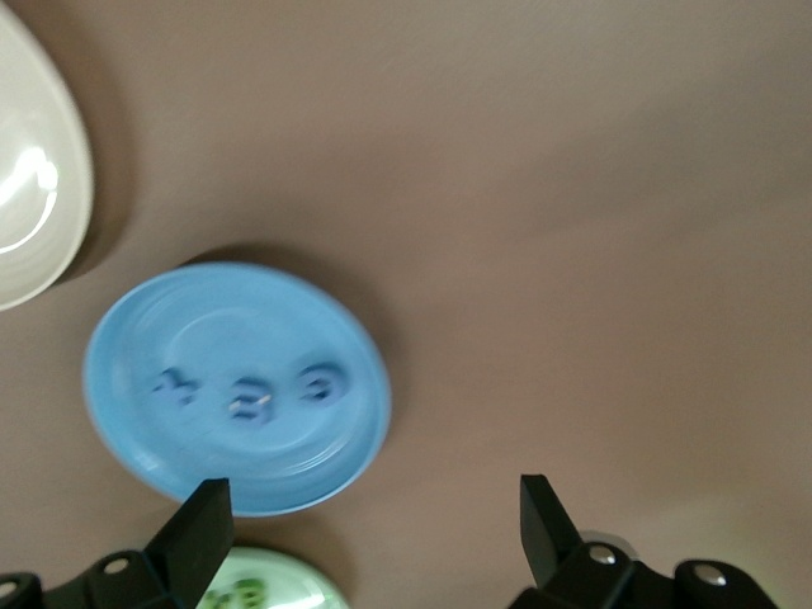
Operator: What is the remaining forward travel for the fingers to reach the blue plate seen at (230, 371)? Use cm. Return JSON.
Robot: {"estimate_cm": 17.8}
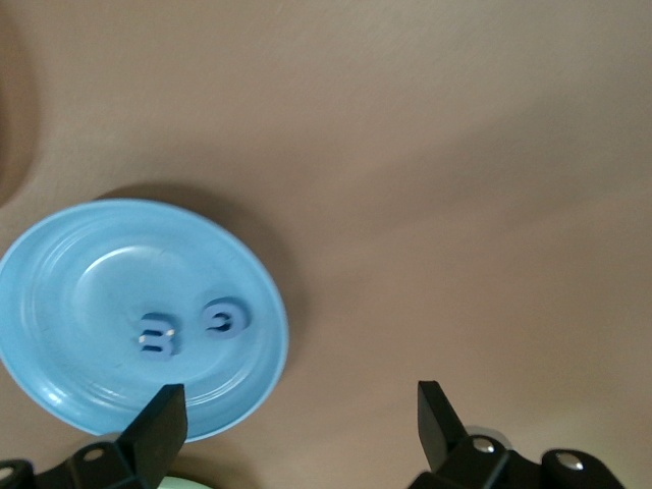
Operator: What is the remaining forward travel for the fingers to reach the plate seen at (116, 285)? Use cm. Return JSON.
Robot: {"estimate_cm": 12.1}
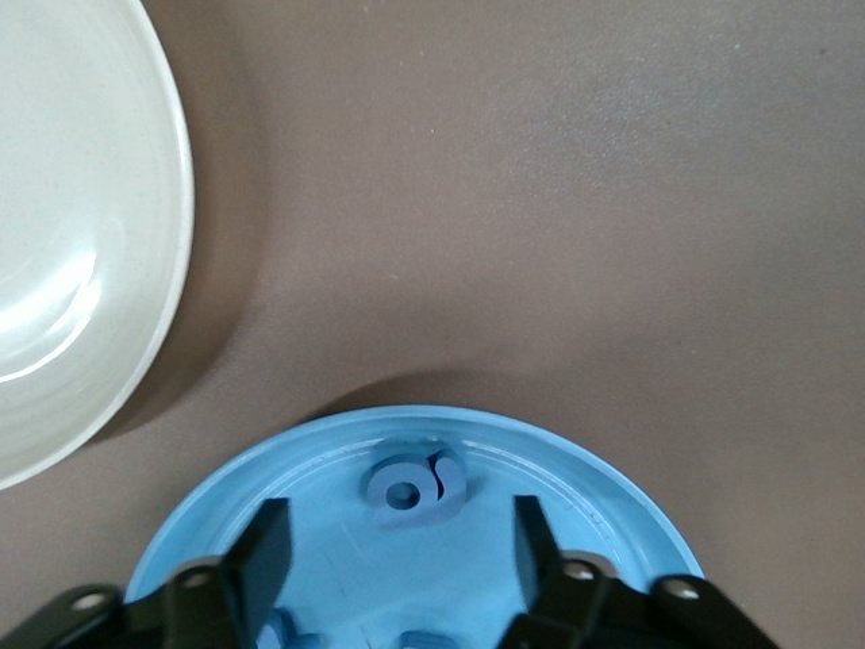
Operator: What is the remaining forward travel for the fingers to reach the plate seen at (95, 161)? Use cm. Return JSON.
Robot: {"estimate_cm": 1.3}
